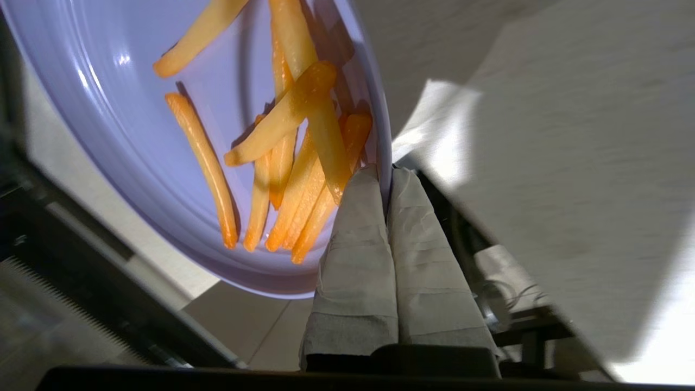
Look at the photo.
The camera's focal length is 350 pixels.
Input: What's the length of the vector from the spot at (492,46) to the spot at (171,260)?
(1) 39 cm
(2) 136 cm
(3) 90 cm
(4) 60 cm
Output: 1
Input: What's the range from the camera to the spot at (492,46)?
(1) 7 cm
(2) 10 cm
(3) 15 cm
(4) 22 cm
Output: 3
Input: Depth to the spot at (658,38), please.
(1) 58 cm
(2) 27 cm
(3) 125 cm
(4) 13 cm
Output: 4
Input: Find the real distance, not the image one, between the spot at (653,357) and the spot at (658,38).
(1) 40 cm
(2) 19 cm
(3) 82 cm
(4) 9 cm
Output: 2
Input: Find the real distance, not the image one, between the spot at (296,199) and the spot at (105,67).
(1) 13 cm
(2) 21 cm
Output: 1
